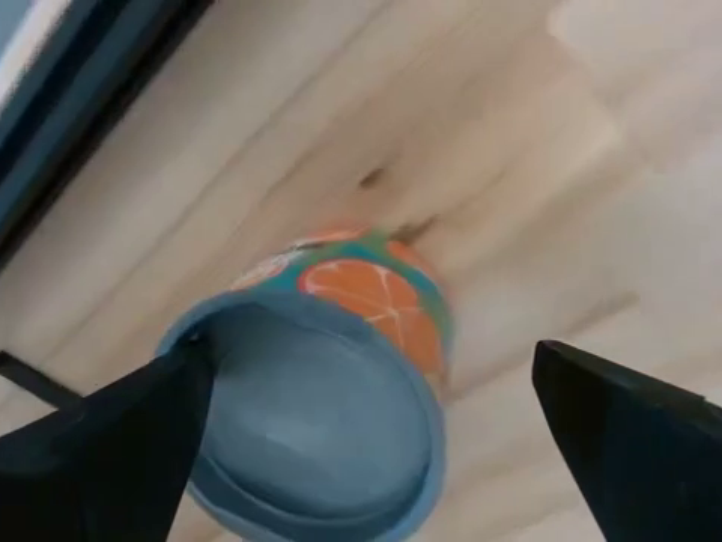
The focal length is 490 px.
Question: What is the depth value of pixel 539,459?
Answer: about 15.7 cm

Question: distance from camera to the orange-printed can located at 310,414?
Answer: about 11.1 cm

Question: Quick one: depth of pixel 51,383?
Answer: about 18.7 cm

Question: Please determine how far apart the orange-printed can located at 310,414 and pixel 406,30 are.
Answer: about 9.9 cm

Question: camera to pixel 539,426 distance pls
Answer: about 15.3 cm

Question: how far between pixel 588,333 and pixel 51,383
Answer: about 19.5 cm

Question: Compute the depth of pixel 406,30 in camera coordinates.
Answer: about 12.7 cm

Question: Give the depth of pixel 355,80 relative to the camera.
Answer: about 13.3 cm

